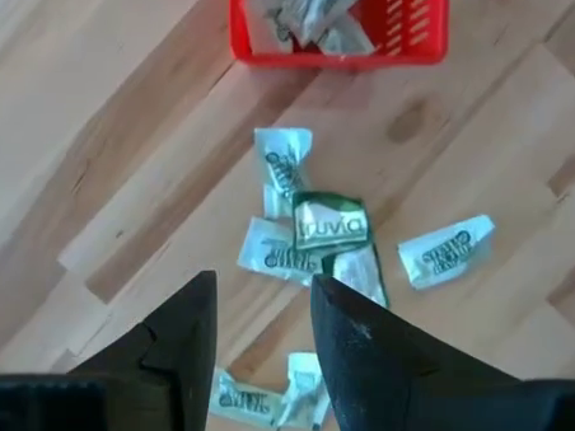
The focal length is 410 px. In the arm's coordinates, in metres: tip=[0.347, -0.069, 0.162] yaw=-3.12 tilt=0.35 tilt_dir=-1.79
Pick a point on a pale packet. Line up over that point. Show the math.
Pale packet: pixel (270, 257)
Going straight down, the gripper lands at: (227, 251)
Error right in the image ≈ 0.028 m
Error up in the image ≈ -0.004 m
Image right, in the arm's axes = (cos(yaw), sin(yaw)) = (cos(-3.12), sin(-3.12)) = (-1.000, -0.022)
Image up, in the arm's axes = (-sin(yaw), cos(yaw)) = (0.022, -1.000)
Move = error right × image right + error up × image up = 0.028 × (-1.000, -0.022) + (-0.004) × (0.022, -1.000) = (-0.028, 0.003) m
Goal = tip + move = (0.347, -0.069) + (-0.028, 0.003) = (0.319, -0.066) m
Distance to move = √((-0.028)² + 0.003²) = 0.028 m
Already lined up (within 0.02 m)? 0.028 ≥ 0.02, so no
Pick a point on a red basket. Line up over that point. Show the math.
Red basket: pixel (400, 15)
Going straight down, the gripper lands at: (227, 251)
Error right in the image ≈ 0.105 m
Error up in the image ≈ 0.146 m
Image right, in the arm's axes = (cos(yaw), sin(yaw)) = (cos(-3.12), sin(-3.12)) = (-1.000, -0.022)
Image up, in the arm's axes = (-sin(yaw), cos(yaw)) = (0.022, -1.000)
Move = error right × image right + error up × image up = 0.105 × (-1.000, -0.022) + 0.146 × (0.022, -1.000) = (-0.102, -0.148) m
Goal = tip + move = (0.347, -0.069) + (-0.102, -0.148) = (0.245, -0.217) m
Distance to move = √((-0.102)² + (-0.148)²) = 0.180 m
Already lined up (within 0.02 m)? 0.180 ≥ 0.02, so no
